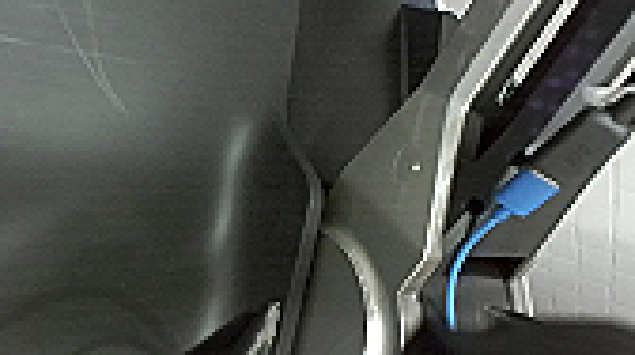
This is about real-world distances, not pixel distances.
The direct distance between point (319, 111) and point (126, 202) works out to 17.8 centimetres.
In this photo, of point (88, 209) and point (406, 32), the more distant one is point (406, 32).
Point (213, 186) lies at a distance from point (398, 149) of about 10.8 centimetres.
The distance from the camera to point (319, 111) is 29.7 centimetres.
